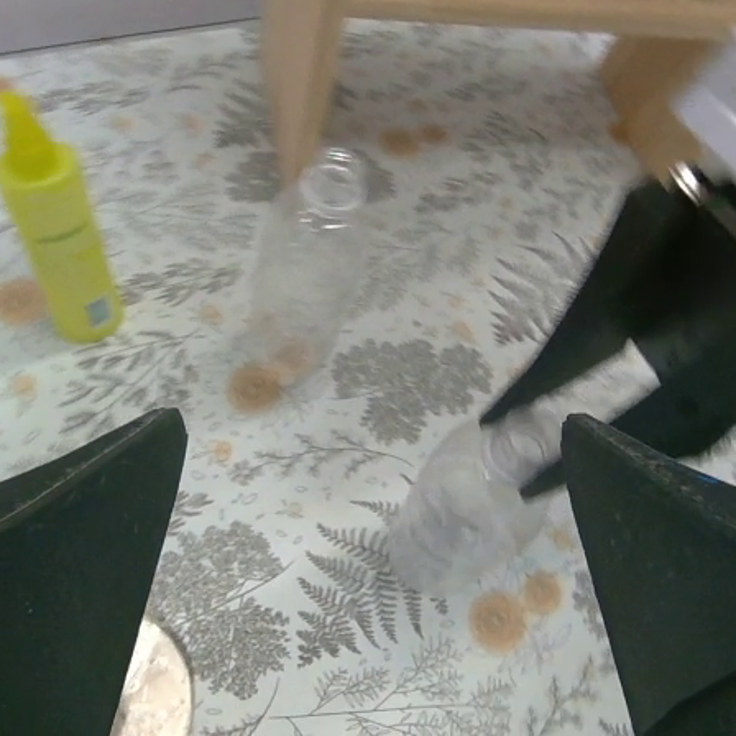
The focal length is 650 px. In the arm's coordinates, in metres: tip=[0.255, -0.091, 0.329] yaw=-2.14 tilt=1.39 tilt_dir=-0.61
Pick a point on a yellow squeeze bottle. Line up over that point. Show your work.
Yellow squeeze bottle: pixel (36, 176)
Going straight down, the gripper lands at: (271, 602)
Error right in the image ≈ -0.144 m
Error up in the image ≈ 0.175 m
Image right, in the arm's axes = (cos(yaw), sin(yaw)) = (cos(-2.14), sin(-2.14)) = (-0.539, -0.842)
Image up, in the arm's axes = (-sin(yaw), cos(yaw)) = (0.842, -0.539)
Move = error right * image right + error up * image up = -0.144 * (-0.539, -0.842) + 0.175 * (0.842, -0.539) = (0.225, 0.027) m
New position = tip + move = (0.255, -0.091) + (0.225, 0.027) = (0.480, -0.064) m
Distance to move = sqrt(0.225^2 + 0.027^2) = 0.227 m
Already lined up (within 0.02 m)? 0.227 >= 0.02, so no
